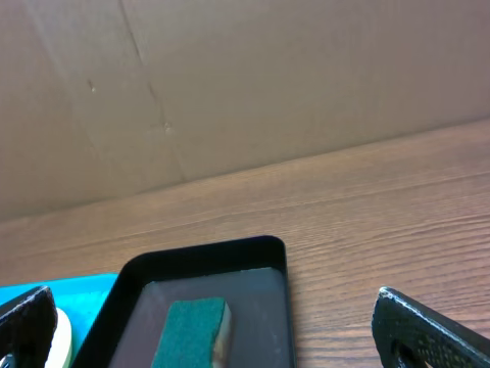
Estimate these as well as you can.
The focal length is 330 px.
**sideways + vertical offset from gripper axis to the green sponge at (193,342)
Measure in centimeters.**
left: 1.7 centimeters, then down: 16.3 centimeters

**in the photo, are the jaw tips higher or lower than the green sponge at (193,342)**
higher

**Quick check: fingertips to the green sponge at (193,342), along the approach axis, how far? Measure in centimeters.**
12.2 centimeters

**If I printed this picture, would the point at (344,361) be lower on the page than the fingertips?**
yes

